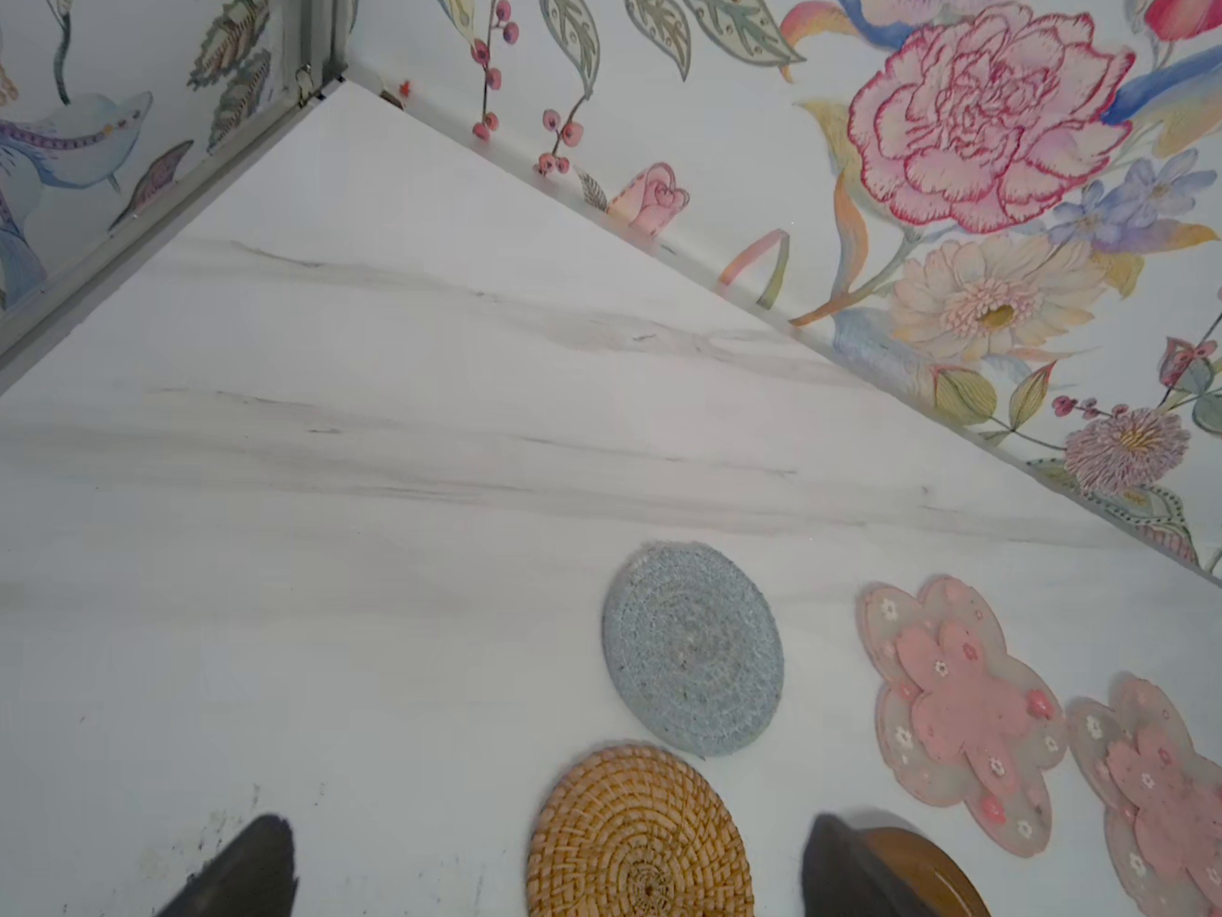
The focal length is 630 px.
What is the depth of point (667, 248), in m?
0.523
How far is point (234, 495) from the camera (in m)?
0.290
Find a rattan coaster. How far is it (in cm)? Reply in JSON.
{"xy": [640, 888], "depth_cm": 27.0}
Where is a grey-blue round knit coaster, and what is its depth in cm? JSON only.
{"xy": [695, 660], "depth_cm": 32.7}
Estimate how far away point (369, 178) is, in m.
0.415
